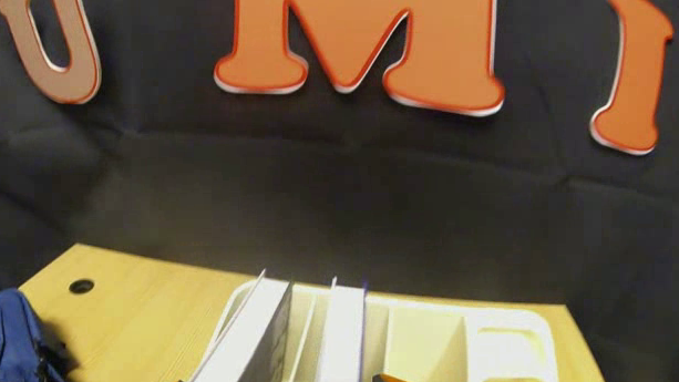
Distance from camera to the spot at (136, 206): does it exceed 20 centimeters? True or false? true
Guess how far the spot at (67, 337) is from the lens. [cm] Reply in plain English. The spot at (67, 337) has a depth from the camera of 39.9 centimeters.
At what distance from the camera does the spot at (522, 358) appear? [cm] Reply in plain English. The spot at (522, 358) lies at roughly 29.4 centimeters from the camera.
Would the spot at (103, 344) be more than 90 centimeters from the camera in this shot? True or false? false
What is the Euclidean distance between the spot at (402, 150) and the spot at (67, 337)? [cm] Reply in plain English. Between the spot at (402, 150) and the spot at (67, 337), the distance is 60.2 centimeters.
What is the distance between the camera and the spot at (402, 150)? [cm] Reply in plain English. Looking through the camera, the spot at (402, 150) is about 47.1 centimeters away.
Is the spot at (297, 179) nearer than 30 centimeters to the camera or not? True or false? false
How far are the spot at (103, 344) and the spot at (297, 179) from each other? [cm] Reply in plain English. In the real scene, the spot at (103, 344) and the spot at (297, 179) are separated by 41.3 centimeters, point to point.
